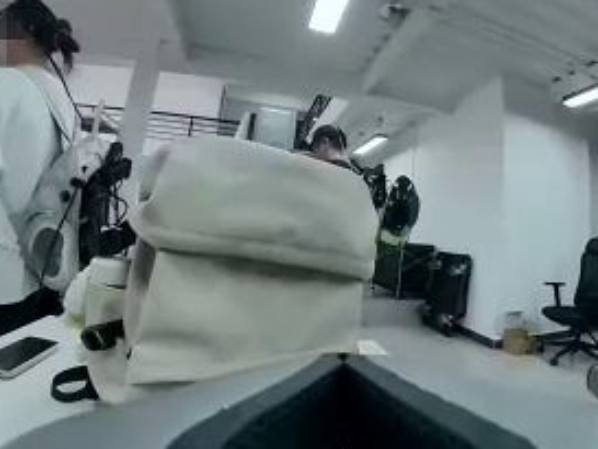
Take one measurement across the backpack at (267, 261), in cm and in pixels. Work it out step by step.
Real size ≈ 27.7 cm
Edges: (130, 261), (373, 261)
Size in the image = 373 - 130 = 243 px
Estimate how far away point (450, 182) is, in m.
3.915
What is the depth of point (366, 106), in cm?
425.2
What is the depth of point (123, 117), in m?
3.047
